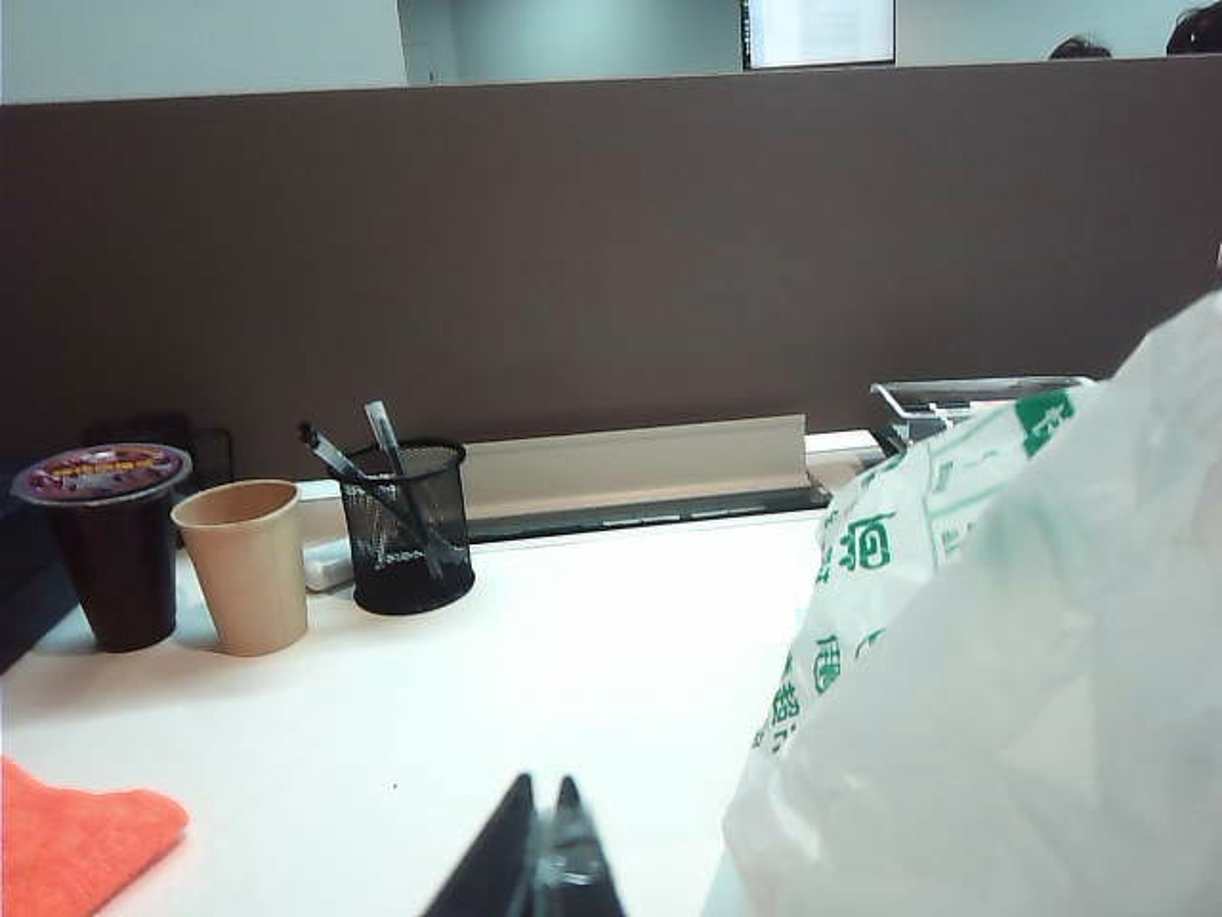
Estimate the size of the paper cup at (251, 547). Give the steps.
True span ≈ 10.8 cm
Endpoints: (228, 486), (288, 643)
Apparent span = √((288 − 228)² + (643 − 486)²) = 168 px
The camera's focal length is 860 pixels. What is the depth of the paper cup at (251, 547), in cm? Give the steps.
Depth = focal length × true span ÷ apparent span = 860 × 10.8 ÷ 168 = 55.3 cm
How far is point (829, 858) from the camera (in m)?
0.236
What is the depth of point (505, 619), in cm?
56.8
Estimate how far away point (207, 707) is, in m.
0.490
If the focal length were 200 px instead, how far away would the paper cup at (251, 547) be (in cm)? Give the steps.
Depth = focal length × true span ÷ apparent span = 200 × 10.8 ÷ 168 = 12.9 cm
